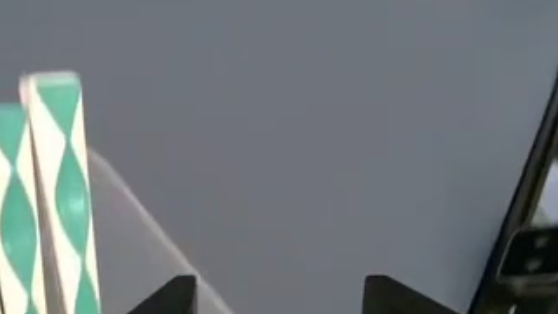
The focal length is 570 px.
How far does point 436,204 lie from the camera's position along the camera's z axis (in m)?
0.361

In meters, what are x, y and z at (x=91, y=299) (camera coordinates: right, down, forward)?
(-0.049, 0.037, 0.142)

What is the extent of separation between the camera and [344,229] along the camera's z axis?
31.2 centimetres

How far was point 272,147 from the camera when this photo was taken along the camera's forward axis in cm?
30.2

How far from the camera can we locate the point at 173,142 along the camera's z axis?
0.268 metres

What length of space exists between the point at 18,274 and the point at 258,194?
0.543 feet

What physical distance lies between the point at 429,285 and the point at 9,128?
0.269 meters

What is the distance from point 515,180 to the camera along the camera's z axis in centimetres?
41.6

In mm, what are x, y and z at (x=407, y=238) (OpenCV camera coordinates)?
(75, 48, 338)

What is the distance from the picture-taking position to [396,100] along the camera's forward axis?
0.369m

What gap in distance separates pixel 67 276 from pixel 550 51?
1.529 feet

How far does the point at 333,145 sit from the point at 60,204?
0.208 metres

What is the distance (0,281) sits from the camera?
0.421ft

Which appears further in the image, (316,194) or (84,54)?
(316,194)

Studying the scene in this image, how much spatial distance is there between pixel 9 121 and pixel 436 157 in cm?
29.4

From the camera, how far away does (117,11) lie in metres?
0.273

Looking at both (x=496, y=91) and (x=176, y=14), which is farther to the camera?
(x=496, y=91)

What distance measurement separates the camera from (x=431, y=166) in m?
0.370

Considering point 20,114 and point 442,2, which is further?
point 442,2

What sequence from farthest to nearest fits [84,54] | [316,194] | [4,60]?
[316,194] > [84,54] > [4,60]

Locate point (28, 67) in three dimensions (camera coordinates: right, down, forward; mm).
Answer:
(-108, -39, 238)

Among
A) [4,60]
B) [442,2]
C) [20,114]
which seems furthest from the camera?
[442,2]

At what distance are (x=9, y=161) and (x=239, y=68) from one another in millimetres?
186
